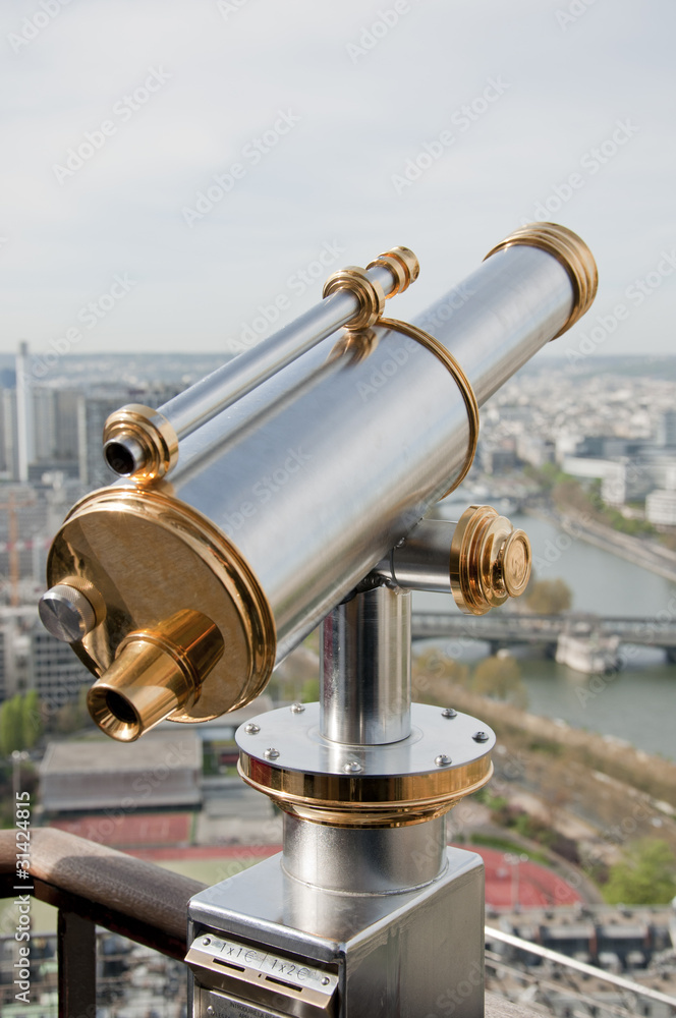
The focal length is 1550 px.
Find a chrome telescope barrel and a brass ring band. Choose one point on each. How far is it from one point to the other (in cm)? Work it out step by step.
Chrome telescope barrel: at (304, 489), depth: about 118.1 cm
Brass ring band: at (363, 792), depth: about 120.3 cm
Offset across the image: about 24.0 cm
Depth offset = 120.3 - 118.1 = 2.2 cm
Distance = sqrt(offset across the image^2 + depth offset^2) = sqrt(24.0^2 + 2.2^2) = 24.1 cm
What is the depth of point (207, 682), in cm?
117.2
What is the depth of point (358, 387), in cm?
120.9
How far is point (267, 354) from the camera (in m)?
1.195
